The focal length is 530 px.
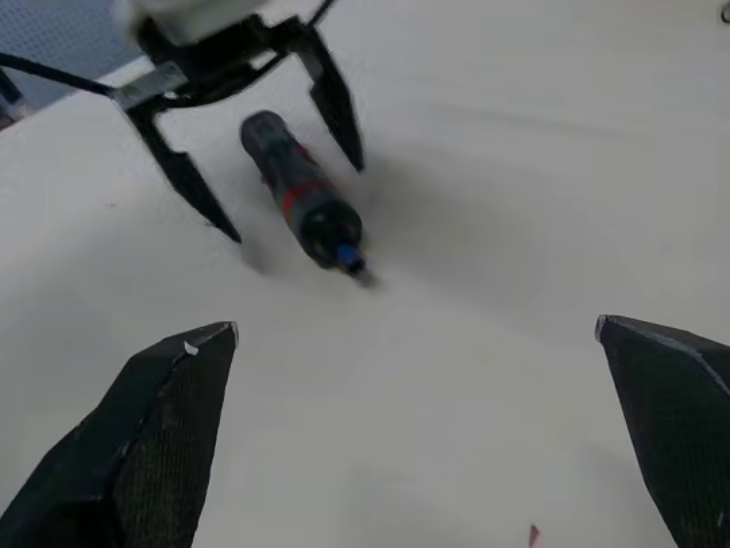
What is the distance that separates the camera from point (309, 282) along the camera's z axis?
0.277 meters

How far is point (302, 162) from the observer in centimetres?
29.7

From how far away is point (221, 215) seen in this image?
0.282m

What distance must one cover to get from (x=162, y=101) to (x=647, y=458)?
0.804 feet

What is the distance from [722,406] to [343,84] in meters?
0.252

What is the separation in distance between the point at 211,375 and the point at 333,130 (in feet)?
0.753

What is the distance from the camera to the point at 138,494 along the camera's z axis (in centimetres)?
6.1

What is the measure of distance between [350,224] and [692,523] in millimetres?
212

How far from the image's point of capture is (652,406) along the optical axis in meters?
0.083

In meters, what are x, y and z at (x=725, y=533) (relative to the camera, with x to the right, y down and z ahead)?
(0.046, 0.033, 0.066)

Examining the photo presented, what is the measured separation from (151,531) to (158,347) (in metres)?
0.028

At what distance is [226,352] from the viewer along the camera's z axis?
9.6 centimetres

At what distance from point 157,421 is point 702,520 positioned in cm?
7.3

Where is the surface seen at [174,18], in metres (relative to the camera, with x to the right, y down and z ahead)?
(-0.070, -0.094, 0.196)

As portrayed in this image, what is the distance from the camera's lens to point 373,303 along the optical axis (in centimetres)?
25.5

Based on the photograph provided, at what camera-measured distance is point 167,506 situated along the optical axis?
2.69 inches

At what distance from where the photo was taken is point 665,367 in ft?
0.263

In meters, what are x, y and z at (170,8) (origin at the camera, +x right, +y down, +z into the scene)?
(-0.070, -0.095, 0.191)
